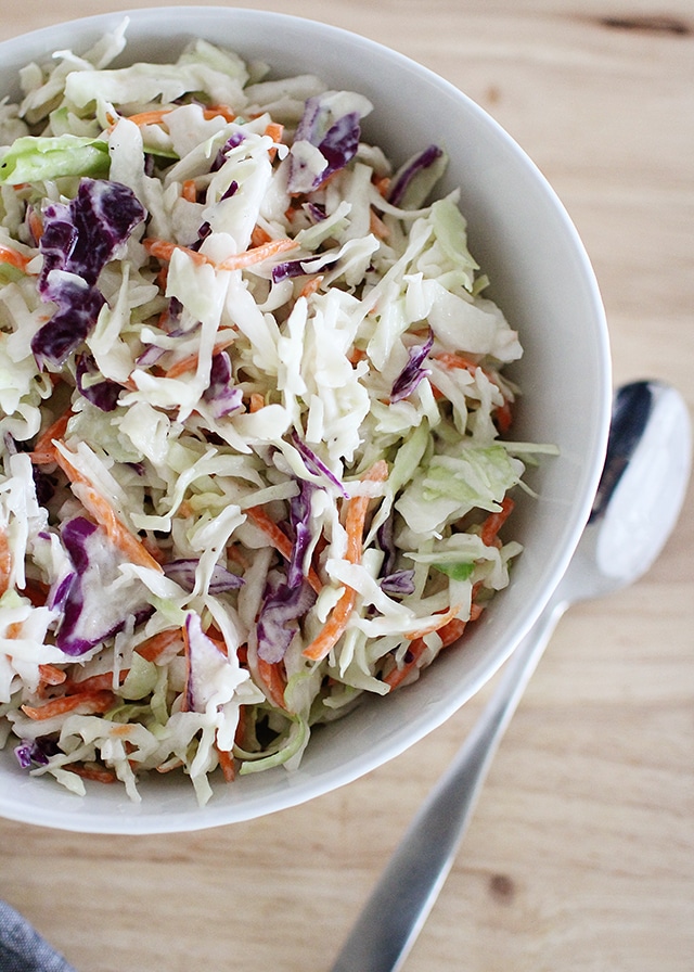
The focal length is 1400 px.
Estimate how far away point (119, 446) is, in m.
0.302
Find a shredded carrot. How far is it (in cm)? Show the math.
Position in the image: (354, 559)
Endpoints: (321, 659), (382, 459)
Apparent size = sqrt((382 - 321)^2 + (659 - 459)^2) = 209 px
Real size: about 4.5 cm
Distance from the camera = focal length * real size / apparent size = 1400 * 4.5 / 209 = 30.1 cm
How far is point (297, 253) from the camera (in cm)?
31.0
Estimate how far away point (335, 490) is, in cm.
29.6
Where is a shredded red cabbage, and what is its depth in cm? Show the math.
Position in the image: (79, 261)
Endpoints: (42, 366), (107, 181)
Apparent size = sqrt((107 - 42)^2 + (366 - 181)^2) = 196 px
Real size: about 4.1 cm
Distance from the camera = focal length * real size / apparent size = 1400 * 4.1 / 196 = 29.3 cm
